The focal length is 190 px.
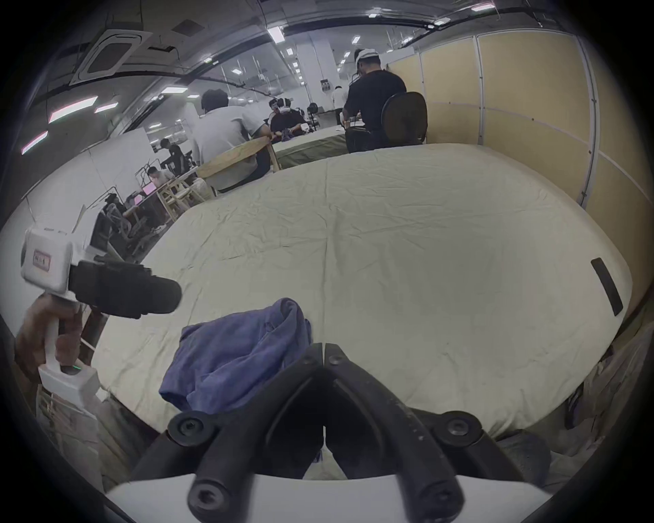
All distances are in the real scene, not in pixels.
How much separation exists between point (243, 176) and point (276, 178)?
345 millimetres

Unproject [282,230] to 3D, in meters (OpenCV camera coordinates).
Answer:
(-0.119, -0.083, 0.497)

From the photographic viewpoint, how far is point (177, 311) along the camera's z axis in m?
0.376

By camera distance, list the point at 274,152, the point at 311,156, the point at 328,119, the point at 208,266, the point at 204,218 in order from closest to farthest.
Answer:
the point at 208,266
the point at 204,218
the point at 274,152
the point at 311,156
the point at 328,119

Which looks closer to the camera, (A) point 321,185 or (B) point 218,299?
(B) point 218,299

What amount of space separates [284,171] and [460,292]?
3.286 ft

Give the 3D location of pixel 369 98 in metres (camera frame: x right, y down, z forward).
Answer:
(0.296, -1.150, 1.023)

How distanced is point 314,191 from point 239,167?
0.702m

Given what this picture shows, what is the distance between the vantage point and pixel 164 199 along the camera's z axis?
2.350 metres

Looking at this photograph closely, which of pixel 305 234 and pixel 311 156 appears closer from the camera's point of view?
pixel 305 234

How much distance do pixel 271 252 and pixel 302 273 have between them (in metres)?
0.120

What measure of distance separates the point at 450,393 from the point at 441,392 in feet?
0.035

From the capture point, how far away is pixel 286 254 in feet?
1.366

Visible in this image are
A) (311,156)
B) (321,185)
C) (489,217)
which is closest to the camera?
(489,217)

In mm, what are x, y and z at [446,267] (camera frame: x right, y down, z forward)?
(201, 10, 287)

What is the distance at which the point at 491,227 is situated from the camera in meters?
0.318

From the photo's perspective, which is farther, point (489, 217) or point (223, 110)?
point (223, 110)

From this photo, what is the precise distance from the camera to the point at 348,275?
1.088ft

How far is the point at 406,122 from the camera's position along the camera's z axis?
104.6cm

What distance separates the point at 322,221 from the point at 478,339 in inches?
16.23

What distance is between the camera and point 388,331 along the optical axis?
0.796ft

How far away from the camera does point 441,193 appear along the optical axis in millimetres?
453

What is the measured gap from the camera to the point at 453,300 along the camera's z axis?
0.243m
